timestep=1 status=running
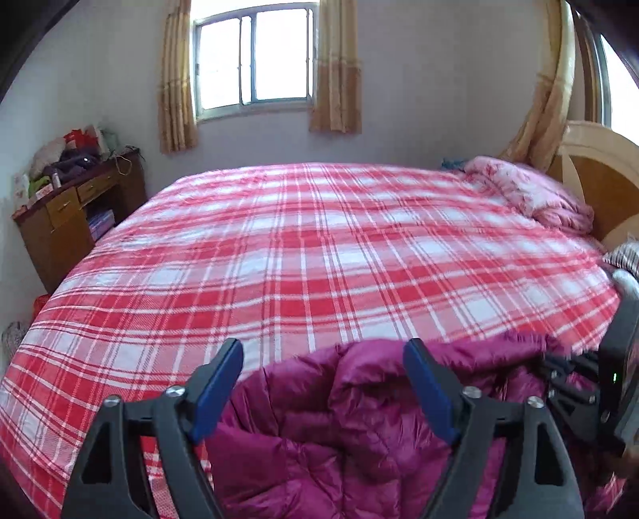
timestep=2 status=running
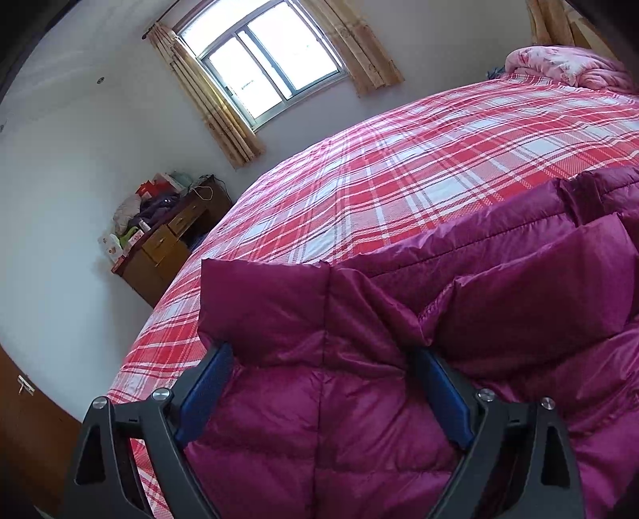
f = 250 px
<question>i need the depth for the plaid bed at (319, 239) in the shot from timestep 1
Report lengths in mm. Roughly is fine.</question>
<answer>477 millimetres.</answer>
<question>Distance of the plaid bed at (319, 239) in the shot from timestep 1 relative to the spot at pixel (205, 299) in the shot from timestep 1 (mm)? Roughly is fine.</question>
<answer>I'd say 245 millimetres.</answer>
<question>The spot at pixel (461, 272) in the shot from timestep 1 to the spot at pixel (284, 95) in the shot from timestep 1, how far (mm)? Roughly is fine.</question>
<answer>Best guess: 1940 millimetres.</answer>
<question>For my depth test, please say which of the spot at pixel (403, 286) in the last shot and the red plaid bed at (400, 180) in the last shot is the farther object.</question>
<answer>The red plaid bed at (400, 180) in the last shot is further.</answer>
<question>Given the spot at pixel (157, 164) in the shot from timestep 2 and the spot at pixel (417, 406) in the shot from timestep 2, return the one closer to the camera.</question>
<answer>That would be the spot at pixel (417, 406) in the shot from timestep 2.</answer>
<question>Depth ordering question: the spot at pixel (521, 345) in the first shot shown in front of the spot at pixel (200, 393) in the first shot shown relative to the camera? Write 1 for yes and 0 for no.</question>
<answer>0</answer>
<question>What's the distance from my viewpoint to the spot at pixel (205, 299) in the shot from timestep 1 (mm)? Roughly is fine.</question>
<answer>332 millimetres, roughly.</answer>
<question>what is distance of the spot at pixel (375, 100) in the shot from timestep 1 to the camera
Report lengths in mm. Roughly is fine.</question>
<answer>The depth is 1530 millimetres.</answer>
